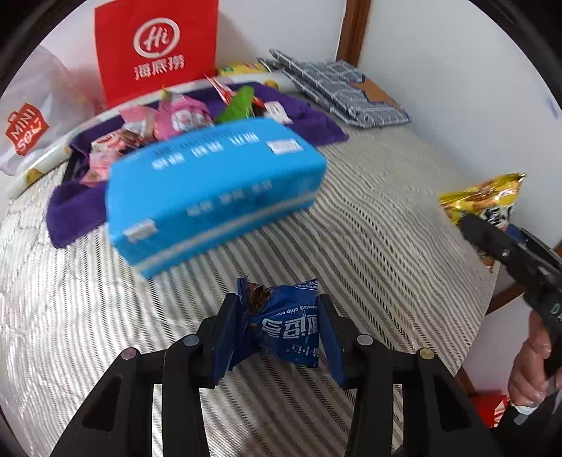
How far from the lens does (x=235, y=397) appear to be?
10.4cm

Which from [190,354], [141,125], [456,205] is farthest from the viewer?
[141,125]

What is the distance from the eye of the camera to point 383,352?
67 mm

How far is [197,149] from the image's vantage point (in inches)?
5.21

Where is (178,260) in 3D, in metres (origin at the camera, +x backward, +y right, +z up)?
(-0.143, -0.070, -0.011)

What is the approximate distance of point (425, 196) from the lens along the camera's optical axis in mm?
237

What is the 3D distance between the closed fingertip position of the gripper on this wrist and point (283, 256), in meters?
0.041

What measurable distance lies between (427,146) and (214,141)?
1.514ft

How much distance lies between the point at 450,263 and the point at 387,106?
405mm

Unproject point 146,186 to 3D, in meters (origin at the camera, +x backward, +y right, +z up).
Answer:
(-0.111, -0.080, 0.035)

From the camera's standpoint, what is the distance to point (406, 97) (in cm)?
43.0

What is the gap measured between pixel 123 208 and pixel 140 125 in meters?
0.147

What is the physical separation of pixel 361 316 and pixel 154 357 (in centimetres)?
13.2

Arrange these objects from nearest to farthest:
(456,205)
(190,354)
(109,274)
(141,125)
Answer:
1. (190,354)
2. (456,205)
3. (109,274)
4. (141,125)

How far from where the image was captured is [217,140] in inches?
5.55

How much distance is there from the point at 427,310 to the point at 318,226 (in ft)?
0.408

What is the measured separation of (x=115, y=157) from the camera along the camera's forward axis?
0.570 ft

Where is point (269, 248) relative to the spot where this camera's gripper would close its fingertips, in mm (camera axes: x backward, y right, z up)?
(-35, -5, 32)

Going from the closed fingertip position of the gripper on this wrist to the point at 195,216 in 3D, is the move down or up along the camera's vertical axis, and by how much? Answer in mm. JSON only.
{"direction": "up", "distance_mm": 51}

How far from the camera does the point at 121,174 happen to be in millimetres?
117

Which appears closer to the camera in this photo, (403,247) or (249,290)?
(249,290)

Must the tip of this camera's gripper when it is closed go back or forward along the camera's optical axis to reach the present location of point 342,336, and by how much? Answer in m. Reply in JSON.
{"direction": "back", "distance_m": 0.049}

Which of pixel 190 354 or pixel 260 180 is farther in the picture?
pixel 260 180

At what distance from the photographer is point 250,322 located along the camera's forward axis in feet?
0.355

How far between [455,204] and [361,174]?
14.6 centimetres

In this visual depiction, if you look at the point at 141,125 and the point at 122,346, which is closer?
the point at 122,346

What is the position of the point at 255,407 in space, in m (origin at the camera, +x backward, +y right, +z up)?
(-0.102, -0.013, -0.097)
